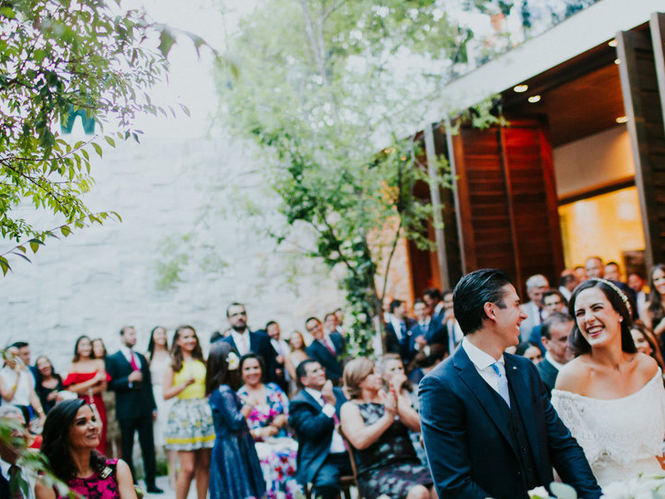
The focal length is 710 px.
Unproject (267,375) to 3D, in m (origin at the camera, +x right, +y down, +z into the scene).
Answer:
(-0.88, 1.71, 9.71)

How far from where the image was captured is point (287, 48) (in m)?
13.1

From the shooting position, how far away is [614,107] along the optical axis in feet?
39.3

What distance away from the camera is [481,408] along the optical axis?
8.67ft

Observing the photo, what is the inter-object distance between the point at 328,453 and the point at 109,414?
5.60 metres

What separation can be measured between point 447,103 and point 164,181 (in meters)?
5.70

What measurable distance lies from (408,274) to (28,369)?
27.6ft

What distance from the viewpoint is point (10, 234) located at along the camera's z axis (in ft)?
8.40

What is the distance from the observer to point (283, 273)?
45.3 feet

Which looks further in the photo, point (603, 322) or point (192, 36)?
point (603, 322)

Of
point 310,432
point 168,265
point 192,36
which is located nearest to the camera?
point 192,36

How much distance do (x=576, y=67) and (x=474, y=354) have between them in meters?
8.15

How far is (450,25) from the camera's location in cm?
1114

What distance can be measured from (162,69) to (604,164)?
12.6 m

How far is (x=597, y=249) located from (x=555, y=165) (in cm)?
202

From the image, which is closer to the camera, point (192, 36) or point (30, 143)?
point (192, 36)

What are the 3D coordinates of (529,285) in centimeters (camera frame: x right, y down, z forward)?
(225, 42, 804)

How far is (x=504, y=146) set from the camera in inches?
466

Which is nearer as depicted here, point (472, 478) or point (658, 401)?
point (472, 478)

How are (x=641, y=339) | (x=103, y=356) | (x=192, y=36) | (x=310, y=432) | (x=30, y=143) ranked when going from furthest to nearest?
(x=103, y=356), (x=310, y=432), (x=641, y=339), (x=30, y=143), (x=192, y=36)

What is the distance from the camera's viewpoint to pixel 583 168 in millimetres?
13947

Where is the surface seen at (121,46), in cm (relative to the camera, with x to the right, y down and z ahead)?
(-60, -58, 209)

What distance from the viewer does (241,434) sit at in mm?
6247
